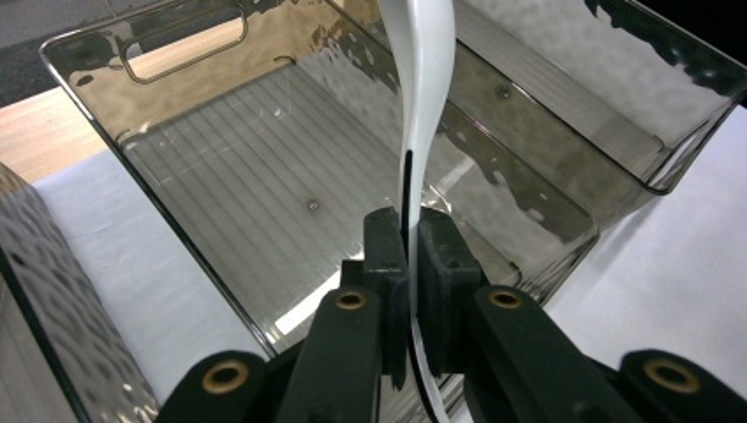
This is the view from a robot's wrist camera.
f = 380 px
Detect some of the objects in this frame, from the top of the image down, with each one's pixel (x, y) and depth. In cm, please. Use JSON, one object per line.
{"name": "transparent gray plastic bin", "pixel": [613, 103], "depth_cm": 33.2}
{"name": "transparent gray plastic bin", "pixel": [265, 134], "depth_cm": 27.7}

